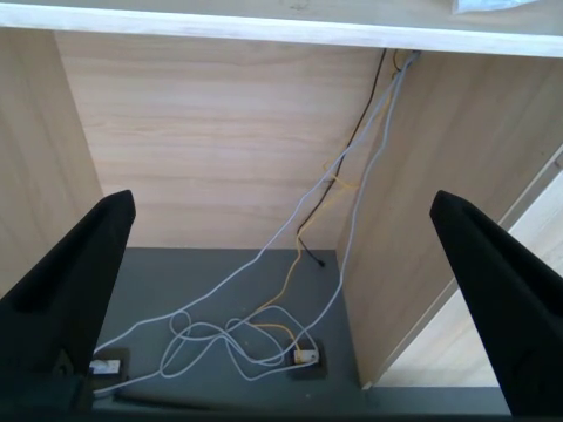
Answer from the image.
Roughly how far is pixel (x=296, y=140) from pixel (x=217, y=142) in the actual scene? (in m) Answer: roughly 0.206 m
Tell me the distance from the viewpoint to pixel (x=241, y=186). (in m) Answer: roughly 1.159 m
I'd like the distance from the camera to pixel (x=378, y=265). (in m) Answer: roughly 1.037 m
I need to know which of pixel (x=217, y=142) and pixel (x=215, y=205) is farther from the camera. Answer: pixel (x=215, y=205)
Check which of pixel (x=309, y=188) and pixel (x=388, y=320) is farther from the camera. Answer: pixel (x=309, y=188)
